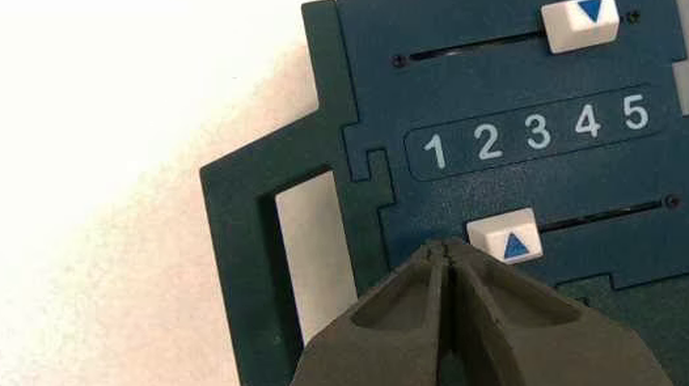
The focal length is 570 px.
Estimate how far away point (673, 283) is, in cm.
16.6
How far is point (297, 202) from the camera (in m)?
0.247
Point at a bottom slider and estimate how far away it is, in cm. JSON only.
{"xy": [504, 241], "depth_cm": 14.9}
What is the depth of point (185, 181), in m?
0.246
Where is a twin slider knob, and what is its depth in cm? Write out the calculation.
Location: (578, 21)
Opposite edges: (544, 31), (619, 14)
Apparent size = sqrt((619 - 544)**2 + (31 - 14)**2) = 77 px
Real size ~ 2.0 cm
Distance = focal length * real size / apparent size = 570 * 2.0 / 77 = 14.8 cm
